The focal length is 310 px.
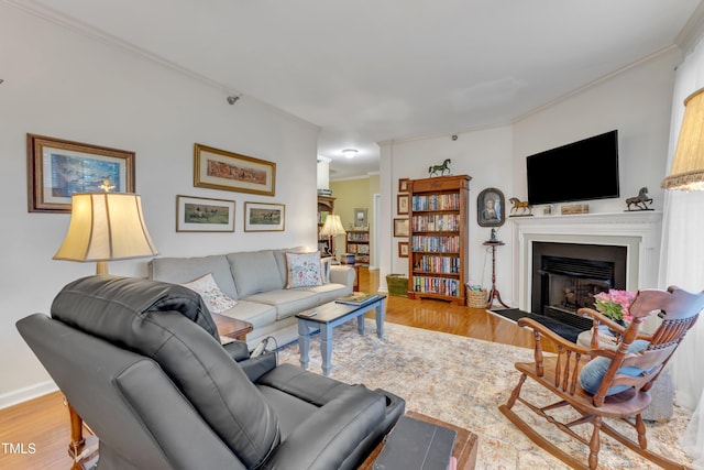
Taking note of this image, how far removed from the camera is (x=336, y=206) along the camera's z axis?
9.01 metres

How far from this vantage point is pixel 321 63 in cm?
286

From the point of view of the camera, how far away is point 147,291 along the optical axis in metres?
0.75

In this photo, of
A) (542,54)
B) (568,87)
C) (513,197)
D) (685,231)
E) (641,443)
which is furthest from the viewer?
(513,197)

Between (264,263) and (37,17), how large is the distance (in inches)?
101

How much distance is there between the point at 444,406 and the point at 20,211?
313 cm

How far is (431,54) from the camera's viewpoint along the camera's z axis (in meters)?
2.71

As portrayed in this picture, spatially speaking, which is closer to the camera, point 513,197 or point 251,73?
point 251,73

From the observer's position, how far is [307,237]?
15.0ft

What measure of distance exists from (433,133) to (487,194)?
129 cm

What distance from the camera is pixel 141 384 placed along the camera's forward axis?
1.95 feet

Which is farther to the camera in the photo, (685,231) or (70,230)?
(685,231)

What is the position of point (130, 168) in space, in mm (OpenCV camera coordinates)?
(-1883, -561, 2613)

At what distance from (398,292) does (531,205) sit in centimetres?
238

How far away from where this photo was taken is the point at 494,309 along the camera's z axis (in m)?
4.32

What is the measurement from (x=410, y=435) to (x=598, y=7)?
293 centimetres

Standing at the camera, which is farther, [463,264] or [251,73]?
[463,264]

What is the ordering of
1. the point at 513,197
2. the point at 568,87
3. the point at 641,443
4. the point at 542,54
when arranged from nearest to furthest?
the point at 641,443 < the point at 542,54 < the point at 568,87 < the point at 513,197

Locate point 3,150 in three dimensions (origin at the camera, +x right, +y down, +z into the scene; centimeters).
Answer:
(-228, -55, 201)

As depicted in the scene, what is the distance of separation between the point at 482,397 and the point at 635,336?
1.12m

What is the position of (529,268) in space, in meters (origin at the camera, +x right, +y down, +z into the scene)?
(2.33, 0.43, 4.04)

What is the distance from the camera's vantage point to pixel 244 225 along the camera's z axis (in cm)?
368

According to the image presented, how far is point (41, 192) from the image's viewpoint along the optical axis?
2.16m
